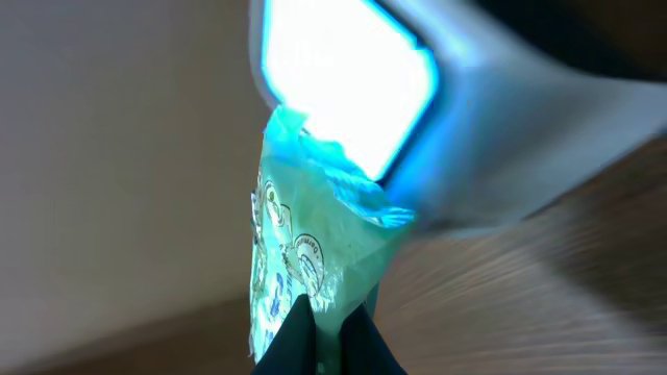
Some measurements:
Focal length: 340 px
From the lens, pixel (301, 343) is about 0.066 metres away.
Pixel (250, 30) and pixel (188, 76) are 0.050 metres apart.
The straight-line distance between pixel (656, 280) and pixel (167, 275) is 0.565 metres.
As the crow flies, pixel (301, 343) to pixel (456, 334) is 0.178 metres.
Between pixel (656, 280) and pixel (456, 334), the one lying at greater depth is pixel (456, 334).
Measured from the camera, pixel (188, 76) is 0.211 metres away.
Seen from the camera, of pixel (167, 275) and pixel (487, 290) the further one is pixel (167, 275).
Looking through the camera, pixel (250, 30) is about 0.197 metres away.
